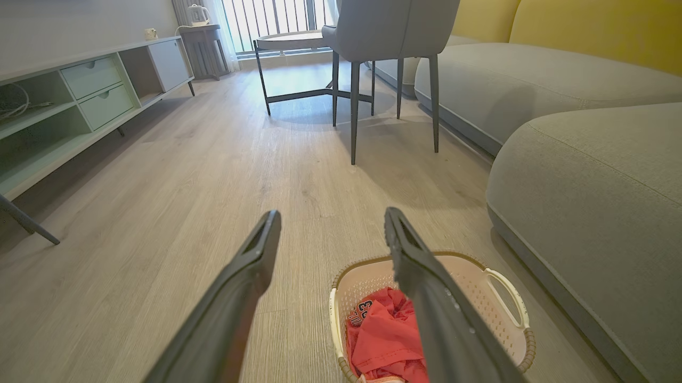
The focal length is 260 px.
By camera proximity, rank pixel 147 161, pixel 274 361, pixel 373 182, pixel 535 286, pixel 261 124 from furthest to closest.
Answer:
pixel 261 124
pixel 147 161
pixel 373 182
pixel 535 286
pixel 274 361

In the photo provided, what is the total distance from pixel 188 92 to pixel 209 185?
5.858 ft

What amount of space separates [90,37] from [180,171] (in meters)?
1.13

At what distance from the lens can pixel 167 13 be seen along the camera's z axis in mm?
2349

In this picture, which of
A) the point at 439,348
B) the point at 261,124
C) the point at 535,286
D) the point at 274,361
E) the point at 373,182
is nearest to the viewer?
the point at 439,348

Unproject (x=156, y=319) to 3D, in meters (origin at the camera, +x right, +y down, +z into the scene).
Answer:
(-0.437, 0.333, 0.604)

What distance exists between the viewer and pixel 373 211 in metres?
0.86

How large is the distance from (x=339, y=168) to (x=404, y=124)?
557 mm

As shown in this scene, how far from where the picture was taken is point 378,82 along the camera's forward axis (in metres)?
2.18

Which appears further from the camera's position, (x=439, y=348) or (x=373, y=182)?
(x=373, y=182)

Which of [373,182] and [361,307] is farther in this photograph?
[373,182]

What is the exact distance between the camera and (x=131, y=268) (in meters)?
0.74

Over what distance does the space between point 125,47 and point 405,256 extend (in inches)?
74.91

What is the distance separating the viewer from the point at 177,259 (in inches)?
29.72

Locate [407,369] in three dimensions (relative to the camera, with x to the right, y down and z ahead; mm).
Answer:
(113, 313, 422)

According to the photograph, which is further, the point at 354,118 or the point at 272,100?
the point at 272,100

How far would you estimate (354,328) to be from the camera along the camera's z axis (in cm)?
51.3

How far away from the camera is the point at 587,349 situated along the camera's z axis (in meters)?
0.48

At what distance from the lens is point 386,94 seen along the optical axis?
1888mm

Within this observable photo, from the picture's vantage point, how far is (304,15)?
320.2cm

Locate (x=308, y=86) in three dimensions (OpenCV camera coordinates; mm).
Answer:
(-262, -807, 2203)

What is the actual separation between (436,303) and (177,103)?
254.0 cm

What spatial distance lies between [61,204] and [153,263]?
68.6 cm
